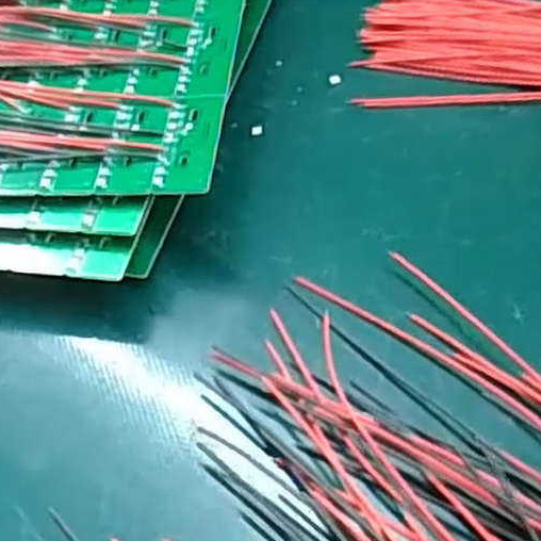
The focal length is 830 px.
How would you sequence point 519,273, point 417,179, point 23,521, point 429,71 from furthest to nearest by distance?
point 429,71 > point 417,179 > point 519,273 > point 23,521

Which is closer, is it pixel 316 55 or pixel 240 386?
pixel 240 386

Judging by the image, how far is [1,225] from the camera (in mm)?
294

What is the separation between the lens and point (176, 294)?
293 millimetres

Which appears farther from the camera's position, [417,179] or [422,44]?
[422,44]

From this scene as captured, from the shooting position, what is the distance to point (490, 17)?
355 mm

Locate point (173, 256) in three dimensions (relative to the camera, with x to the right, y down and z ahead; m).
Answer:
(-0.035, -0.005, 0.303)

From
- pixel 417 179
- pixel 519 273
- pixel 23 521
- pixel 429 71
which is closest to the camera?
pixel 23 521

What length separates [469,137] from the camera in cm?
32.6

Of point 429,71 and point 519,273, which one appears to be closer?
point 519,273

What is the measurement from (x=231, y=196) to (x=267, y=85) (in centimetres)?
6.5

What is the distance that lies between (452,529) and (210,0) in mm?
229

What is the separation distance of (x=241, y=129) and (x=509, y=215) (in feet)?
0.376

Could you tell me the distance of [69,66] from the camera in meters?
0.327

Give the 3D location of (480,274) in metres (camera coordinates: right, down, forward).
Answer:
(0.073, 0.001, 0.285)

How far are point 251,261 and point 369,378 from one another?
0.064 meters

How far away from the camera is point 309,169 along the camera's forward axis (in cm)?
32.5

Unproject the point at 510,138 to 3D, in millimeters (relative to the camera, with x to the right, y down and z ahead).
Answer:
(95, -52, 323)

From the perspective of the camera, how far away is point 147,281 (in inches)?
11.65

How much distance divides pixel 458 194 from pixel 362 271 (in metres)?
0.049

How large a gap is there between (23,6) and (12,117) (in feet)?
0.225

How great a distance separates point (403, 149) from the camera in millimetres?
326

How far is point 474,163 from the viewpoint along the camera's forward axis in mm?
316
